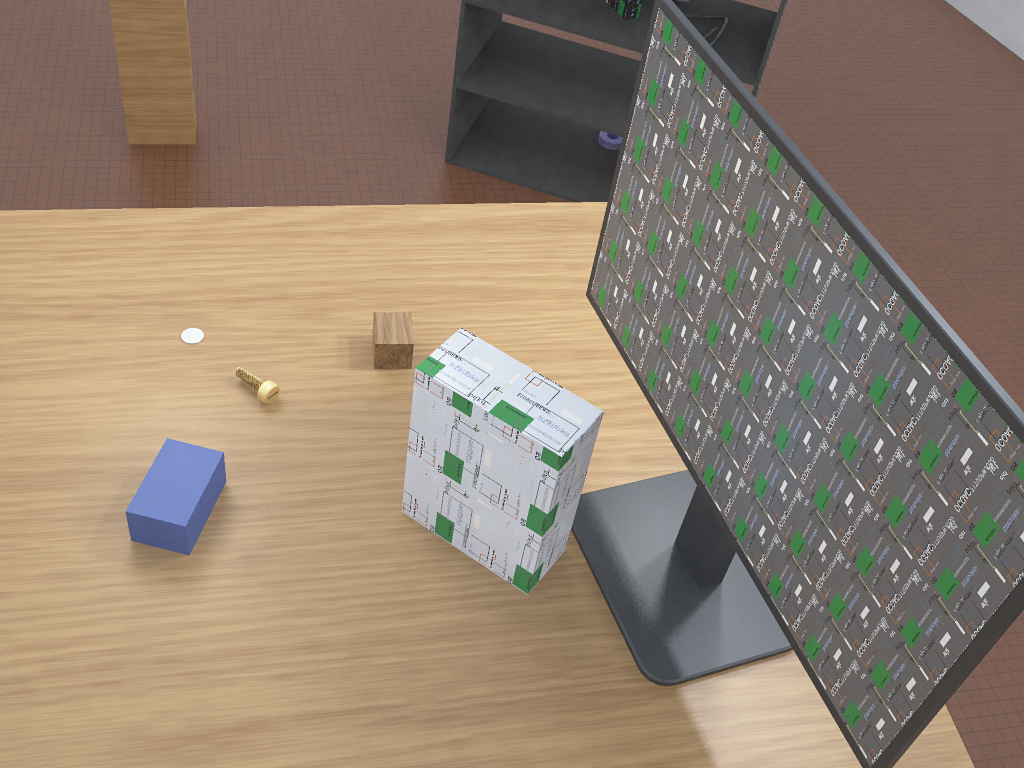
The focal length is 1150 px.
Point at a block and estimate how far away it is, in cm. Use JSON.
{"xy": [392, 340], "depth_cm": 124.1}
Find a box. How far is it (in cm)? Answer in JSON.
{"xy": [496, 458], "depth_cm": 99.3}
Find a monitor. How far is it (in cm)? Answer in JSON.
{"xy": [791, 423], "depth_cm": 88.6}
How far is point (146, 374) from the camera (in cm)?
121.5
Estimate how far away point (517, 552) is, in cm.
105.6
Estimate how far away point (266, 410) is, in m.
1.20
